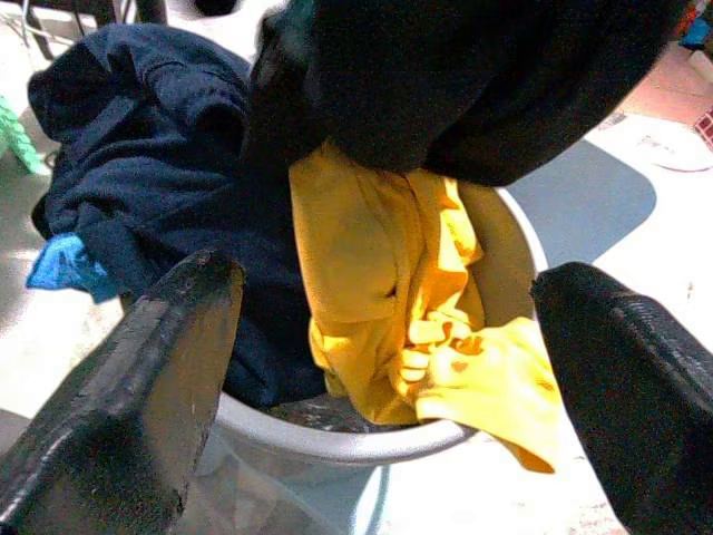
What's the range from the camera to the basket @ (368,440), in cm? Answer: 26
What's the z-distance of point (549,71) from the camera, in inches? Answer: 7
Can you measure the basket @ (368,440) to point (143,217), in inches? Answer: 7
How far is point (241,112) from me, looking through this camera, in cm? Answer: 27
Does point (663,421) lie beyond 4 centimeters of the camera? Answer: Yes.
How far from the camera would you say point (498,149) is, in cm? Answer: 22
